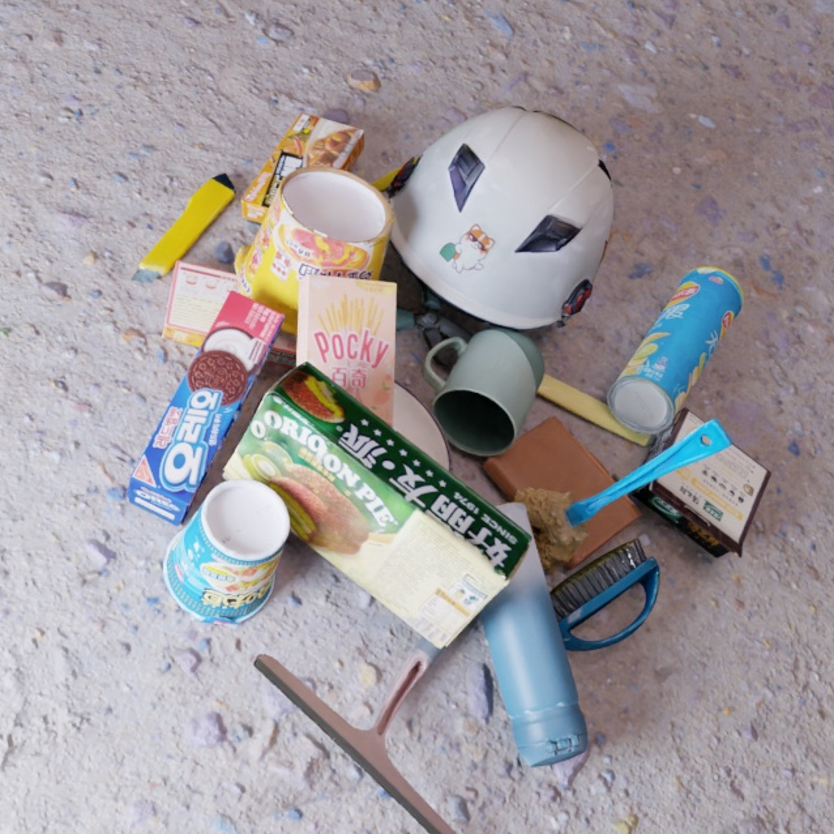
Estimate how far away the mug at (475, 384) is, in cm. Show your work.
Opposite edges: (486, 328), (485, 457)
True size across the line of sight ≈ 12.3 cm
Size in the image = √((486 - 485)² + (457 - 328)²) = 129 px
Focal length ≈ 1200 px
Depth = focal length × true size / size in the image = 1200 × 12.3 / 129 = 114.4 cm
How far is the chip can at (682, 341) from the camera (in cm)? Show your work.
Opposite edges: (729, 273), (627, 429)
True size across the line of sight ≈ 19.3 cm
Size in the image = √((729 - 627)² + (429 - 273)²) = 186 px
Depth = focal length × true size / size in the image = 1200 × 19.3 / 186 = 124.5 cm
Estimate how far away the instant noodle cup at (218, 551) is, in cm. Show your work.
Opposite edges: (230, 480), (229, 623)
True size across the line of sight ≈ 11.7 cm
Size in the image = √((230 - 229)² + (623 - 480)²) = 143 px
Depth = focal length × true size / size in the image = 1200 × 11.7 / 143 = 98.2 cm
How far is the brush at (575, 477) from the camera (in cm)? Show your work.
Opposite edges: (517, 440), (604, 544)
True size across the line of sight ≈ 11.7 cm
Size in the image = √((604 - 517)² + (544 - 440)²) = 136 px
Depth = focal length × true size / size in the image = 1200 × 11.7 / 136 = 103.2 cm
